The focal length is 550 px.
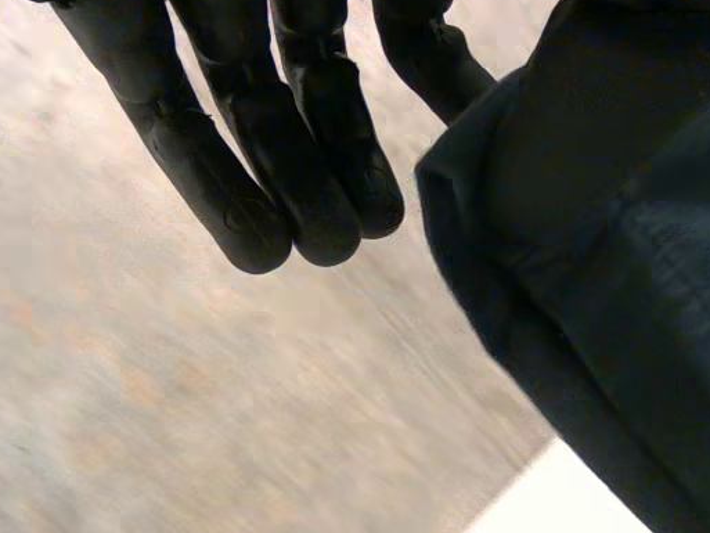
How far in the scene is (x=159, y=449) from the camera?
0.651 meters

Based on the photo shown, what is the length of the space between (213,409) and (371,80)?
471 mm

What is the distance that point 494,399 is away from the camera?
73.5 cm

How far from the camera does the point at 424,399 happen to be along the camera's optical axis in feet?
2.338

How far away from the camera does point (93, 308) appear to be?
2.120 feet

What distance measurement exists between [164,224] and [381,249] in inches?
10.58

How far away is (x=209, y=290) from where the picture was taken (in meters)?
0.668

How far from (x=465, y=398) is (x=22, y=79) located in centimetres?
66.3

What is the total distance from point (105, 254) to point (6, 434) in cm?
22.8

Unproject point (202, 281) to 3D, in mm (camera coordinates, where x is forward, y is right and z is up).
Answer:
(667, -183, -18)

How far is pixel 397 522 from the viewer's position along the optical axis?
0.695 metres

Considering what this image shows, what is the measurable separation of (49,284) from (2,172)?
0.449 ft

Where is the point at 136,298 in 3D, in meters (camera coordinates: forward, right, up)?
(0.653, -0.256, -0.038)

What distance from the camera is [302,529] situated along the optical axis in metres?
0.677

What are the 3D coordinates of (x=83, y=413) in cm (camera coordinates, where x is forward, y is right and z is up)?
(64.0, -31.2, -16.9)

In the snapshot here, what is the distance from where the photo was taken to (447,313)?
729mm

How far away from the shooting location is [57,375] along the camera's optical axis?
637 millimetres

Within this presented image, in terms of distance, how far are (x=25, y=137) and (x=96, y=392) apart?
0.303 metres
